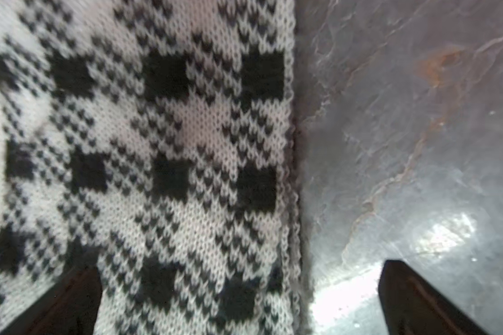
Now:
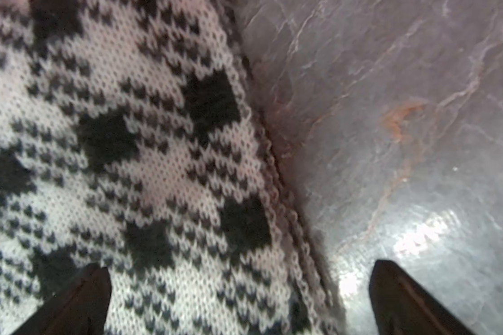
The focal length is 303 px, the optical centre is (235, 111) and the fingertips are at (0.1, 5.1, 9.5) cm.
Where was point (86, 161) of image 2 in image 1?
[142, 89]
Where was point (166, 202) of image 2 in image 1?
[196, 146]
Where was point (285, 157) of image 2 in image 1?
[324, 105]
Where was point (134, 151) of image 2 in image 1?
[185, 94]
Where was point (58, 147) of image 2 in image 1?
[124, 69]
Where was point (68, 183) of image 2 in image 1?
[122, 102]
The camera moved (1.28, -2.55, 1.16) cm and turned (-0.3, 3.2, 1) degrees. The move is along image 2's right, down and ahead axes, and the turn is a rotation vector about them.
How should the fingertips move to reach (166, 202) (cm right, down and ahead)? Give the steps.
In image 1: (196, 146)
Lens distortion: small
Corrected for the turn = (196, 146) rotated by (0.3, -3.2, -1) degrees = (179, 146)
Disparity in y = 146 − 202 = -56 px
Pixels from centre = 146 − 111 = 35 px
Depth = (focal length × move down − pixels from centre × move ahead) ÷ disparity = (303 × (-2.55) − 35 × 1.16) ÷ (-56) = (-772.65 − 40.6) ÷ (-56) = -813.25 ÷ (-56) = 14.5 cm
Right of the camera ≈ -3.3 cm
Down from the camera ≈ 4.0 cm
Offset = (right, down, depth) − fingertips = (-3.3, 4.0, 14.5) − (0.1, 5.1, 9.5) = (-3.4, -1.1, 5.0) cm
Between the fingers? no
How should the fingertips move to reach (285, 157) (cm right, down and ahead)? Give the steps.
In image 1: (324, 105)
Lens distortion: small
Corrected for the turn = (324, 105) rotated by (0.3, -3.2, -1) degrees = (306, 102)
Disparity in y = 102 − 157 = -55 px
Pixels from centre = 102 − 111 = -9 px
Depth = (focal length × move down − pixels from centre × move ahead) ÷ disparity = (303 × (-2.55) − (-9) × 1.16) ÷ (-55) = (-772.65 − (-10.44)) ÷ (-55) = -762.21 ÷ (-55) = 13.9 cm
Right of the camera = (x − centre x) × depth ÷ focal length = (285 − 235) × 13.9 ÷ 303 = 2.3 cm
Down from the camera = (y − centre y) × depth ÷ focal length = (157 − 111) × 13.9 ÷ 303 = 2.1 cm
Offset = (right, down, depth) − fingertips = (2.3, 2.1, 13.9) − (0.1, 5.1, 9.5) = (2.2, -3.0, 4.4) cm
Between the fingers? no
